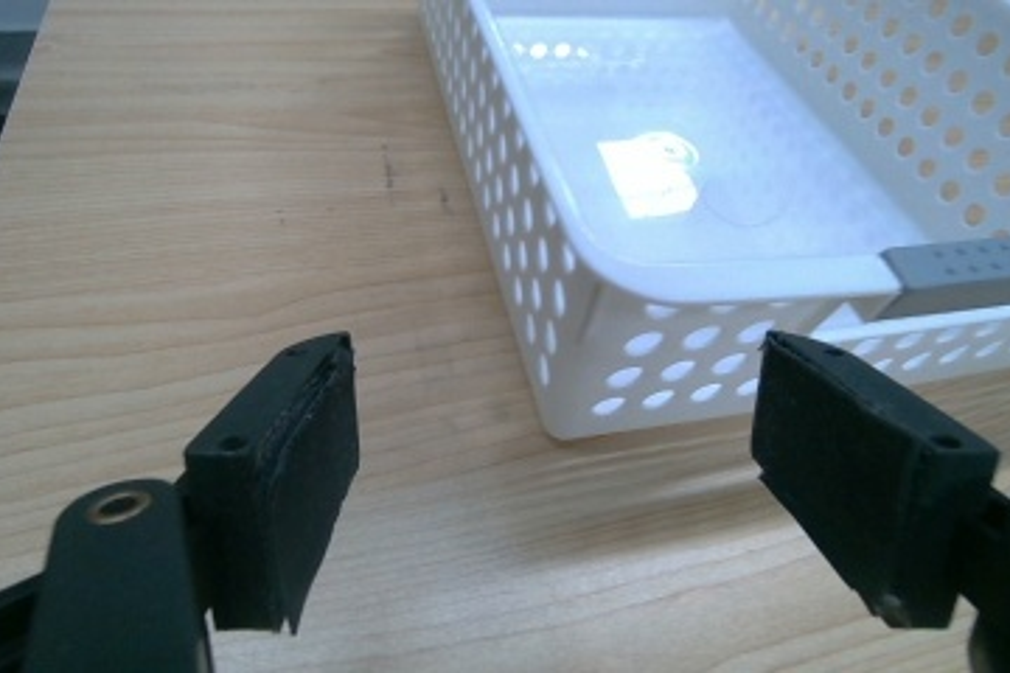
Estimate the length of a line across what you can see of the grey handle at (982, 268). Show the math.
Real size: about 1.4 cm
Edges: (979, 239), (986, 303)
Apparent size = sqrt((986 - 979)^2 + (303 - 239)^2) = 64 px
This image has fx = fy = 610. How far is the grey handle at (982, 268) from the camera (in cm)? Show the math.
Depth = focal length * real size / apparent size = 610 * 1.4 / 64 = 13.3 cm
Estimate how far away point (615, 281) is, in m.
0.113
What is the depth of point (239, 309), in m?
0.202
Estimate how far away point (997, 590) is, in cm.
6.1
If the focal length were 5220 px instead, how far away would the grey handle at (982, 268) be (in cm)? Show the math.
Depth = focal length * real size / apparent size = 5220 * 1.4 / 64 = 114.2 cm
